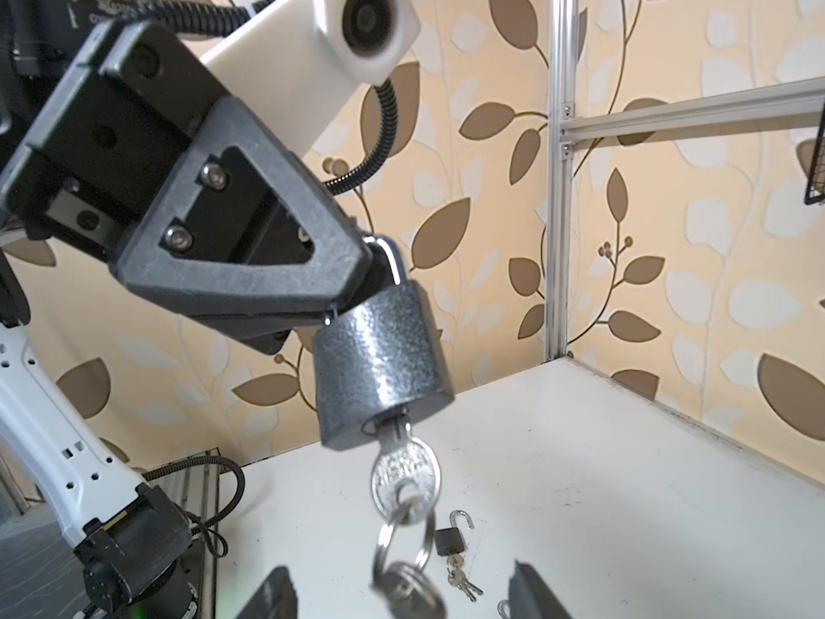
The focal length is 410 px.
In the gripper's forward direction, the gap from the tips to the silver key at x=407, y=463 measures 0.8 cm.
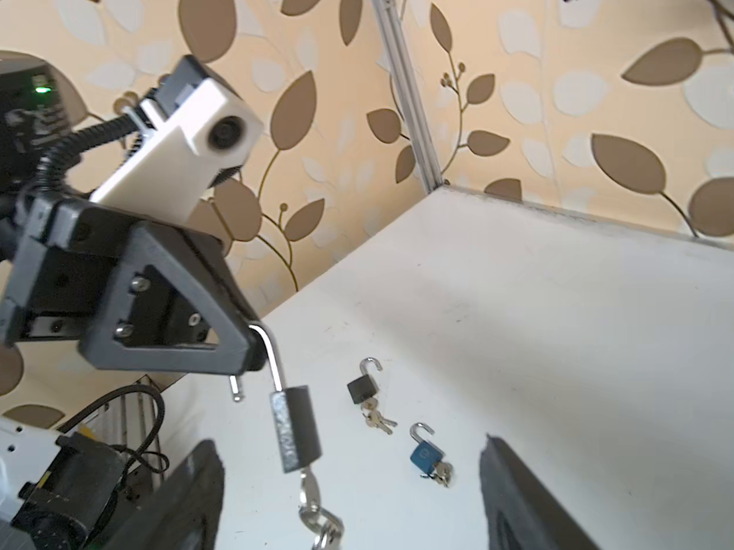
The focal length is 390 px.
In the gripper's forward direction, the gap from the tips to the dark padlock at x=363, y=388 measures 31.0 cm.
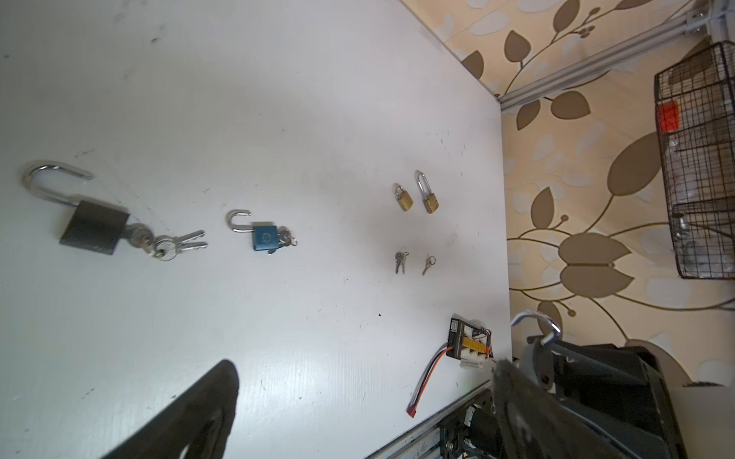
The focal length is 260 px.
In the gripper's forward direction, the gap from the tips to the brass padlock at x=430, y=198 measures 38.7 cm.
